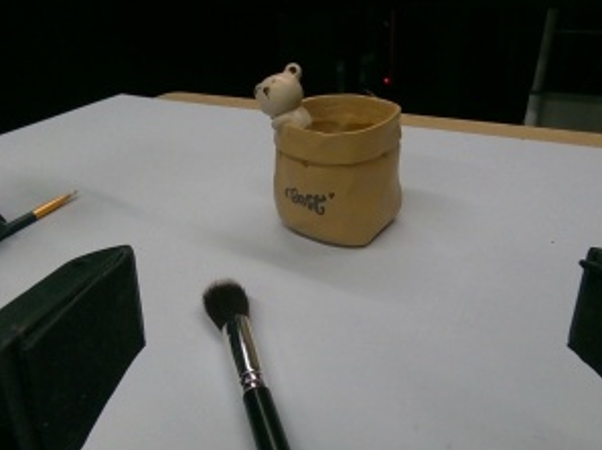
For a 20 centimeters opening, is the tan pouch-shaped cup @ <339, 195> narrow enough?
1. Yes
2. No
1
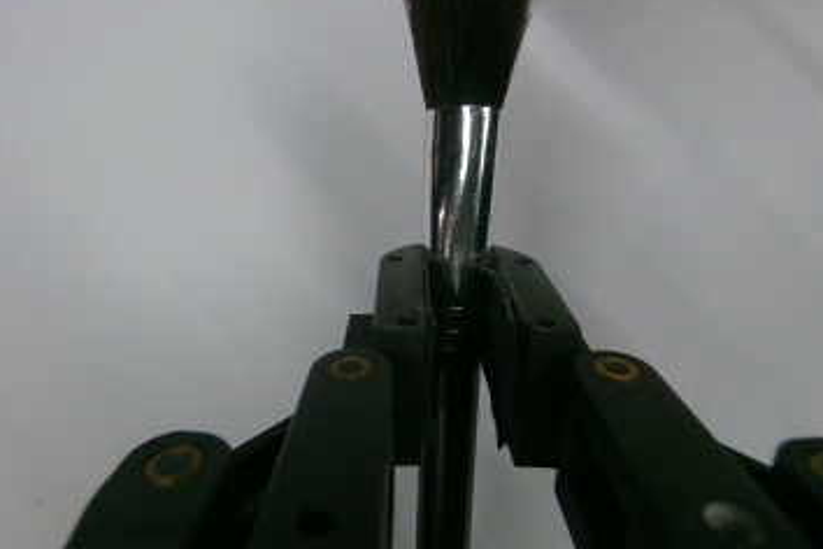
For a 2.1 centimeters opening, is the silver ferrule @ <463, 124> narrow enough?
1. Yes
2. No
1
